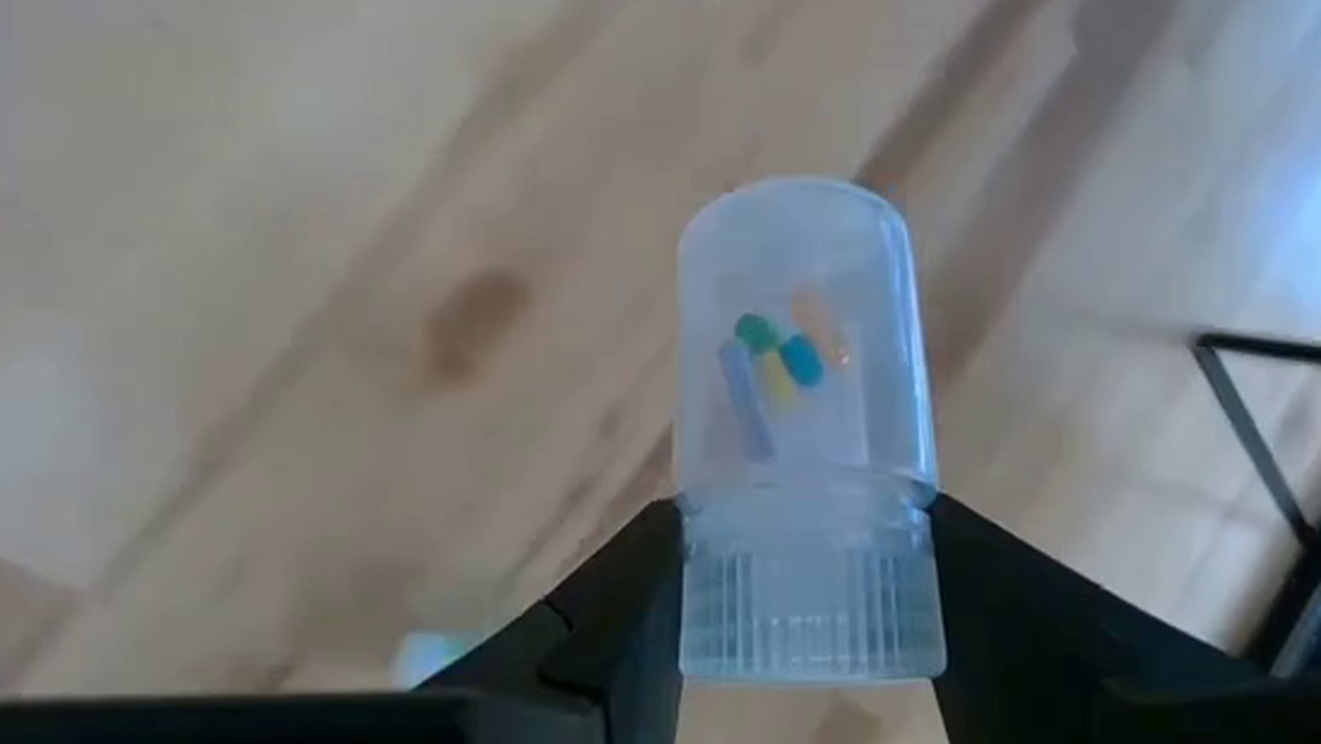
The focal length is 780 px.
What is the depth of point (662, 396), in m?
0.234
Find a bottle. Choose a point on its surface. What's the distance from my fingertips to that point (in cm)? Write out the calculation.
Where the fingertips would meet: at (805, 528), depth ~ 10.9 cm
Bottle: at (807, 475), depth ~ 9.3 cm
Ahead = object depth - fingertip depth = 9.3 - 10.9 = -1.6 cm
Right of the fingertips ~ -0.1 cm
Down from the fingertips ~ -0.9 cm
Straight-line distance = sqrt(ahead**2 + right**2 + down**2) = sqrt((-1.6)**2 + (-0.1)**2 + (-0.9)**2) = 1.8 cm
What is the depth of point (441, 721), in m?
0.035
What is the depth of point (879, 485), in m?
0.093
